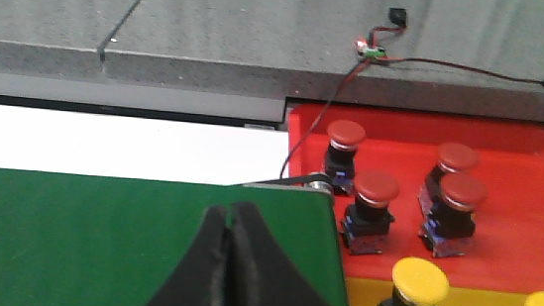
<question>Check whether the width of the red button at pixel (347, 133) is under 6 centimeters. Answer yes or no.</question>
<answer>yes</answer>
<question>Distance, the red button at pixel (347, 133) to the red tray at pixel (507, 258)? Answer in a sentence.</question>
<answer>Measured point to point, the red button at pixel (347, 133) and the red tray at pixel (507, 258) are 18.4 centimeters apart.</answer>
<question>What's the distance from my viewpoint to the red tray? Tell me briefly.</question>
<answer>The depth of the red tray is 45.4 centimeters.</answer>
